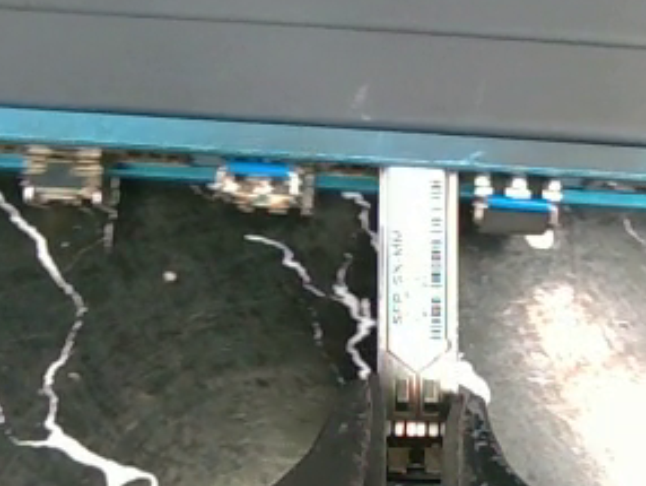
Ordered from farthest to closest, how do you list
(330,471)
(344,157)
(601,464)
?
(601,464), (344,157), (330,471)

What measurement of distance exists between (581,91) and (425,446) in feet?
0.208

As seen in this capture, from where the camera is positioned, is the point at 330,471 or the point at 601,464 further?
the point at 601,464

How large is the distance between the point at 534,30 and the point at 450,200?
3.0cm

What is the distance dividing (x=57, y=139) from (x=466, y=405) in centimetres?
7.7

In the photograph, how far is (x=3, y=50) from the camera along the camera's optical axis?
14.9 centimetres

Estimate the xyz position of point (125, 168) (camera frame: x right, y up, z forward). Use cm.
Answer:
(-3.8, 1.4, 18.1)

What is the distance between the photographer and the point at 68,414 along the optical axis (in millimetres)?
184

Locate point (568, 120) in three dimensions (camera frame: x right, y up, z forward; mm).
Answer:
(39, 19, 137)

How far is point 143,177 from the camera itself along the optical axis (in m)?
0.186

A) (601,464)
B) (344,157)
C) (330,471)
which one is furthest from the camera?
(601,464)

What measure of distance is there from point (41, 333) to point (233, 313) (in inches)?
1.55

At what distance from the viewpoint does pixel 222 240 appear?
0.607 feet

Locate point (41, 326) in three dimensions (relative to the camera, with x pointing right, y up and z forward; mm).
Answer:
(-57, -17, 187)

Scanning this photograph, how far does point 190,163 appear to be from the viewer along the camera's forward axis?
178mm

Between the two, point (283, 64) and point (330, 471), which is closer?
point (330, 471)

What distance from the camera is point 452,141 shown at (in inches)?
5.49

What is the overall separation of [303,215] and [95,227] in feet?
0.140

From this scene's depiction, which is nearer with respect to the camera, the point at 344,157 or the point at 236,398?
the point at 344,157

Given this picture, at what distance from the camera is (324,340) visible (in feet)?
0.590

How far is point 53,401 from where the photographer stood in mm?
185

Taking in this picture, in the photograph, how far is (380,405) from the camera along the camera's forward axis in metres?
0.133

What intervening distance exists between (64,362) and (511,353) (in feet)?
0.298
